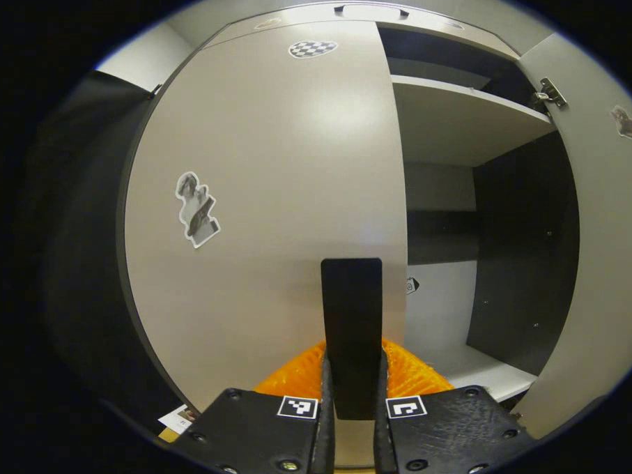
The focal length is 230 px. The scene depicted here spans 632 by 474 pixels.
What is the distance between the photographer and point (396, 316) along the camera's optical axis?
0.432ft

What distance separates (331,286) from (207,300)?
10.6cm

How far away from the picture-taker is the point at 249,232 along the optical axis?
0.484 ft

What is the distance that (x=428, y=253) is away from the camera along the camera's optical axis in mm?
412

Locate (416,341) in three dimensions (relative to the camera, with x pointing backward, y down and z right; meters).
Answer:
(-0.422, 0.274, 0.220)

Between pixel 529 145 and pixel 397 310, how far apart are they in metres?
0.34

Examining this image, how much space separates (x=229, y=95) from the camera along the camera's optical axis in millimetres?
154

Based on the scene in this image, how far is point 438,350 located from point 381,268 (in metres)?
0.49

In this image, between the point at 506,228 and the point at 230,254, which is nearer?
the point at 230,254

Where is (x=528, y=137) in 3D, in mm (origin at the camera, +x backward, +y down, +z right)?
(-181, -176, 299)

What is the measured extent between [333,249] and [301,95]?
14.1cm

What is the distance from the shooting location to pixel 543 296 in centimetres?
17.8

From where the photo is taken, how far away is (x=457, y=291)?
403 mm

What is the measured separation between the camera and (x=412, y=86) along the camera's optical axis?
0.16 m

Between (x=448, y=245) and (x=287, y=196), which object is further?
(x=448, y=245)

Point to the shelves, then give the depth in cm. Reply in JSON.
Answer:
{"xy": [464, 115], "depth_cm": 19.0}

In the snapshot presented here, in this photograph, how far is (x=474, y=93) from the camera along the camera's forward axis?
0.14 m

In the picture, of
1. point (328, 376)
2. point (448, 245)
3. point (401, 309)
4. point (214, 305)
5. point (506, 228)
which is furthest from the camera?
point (448, 245)
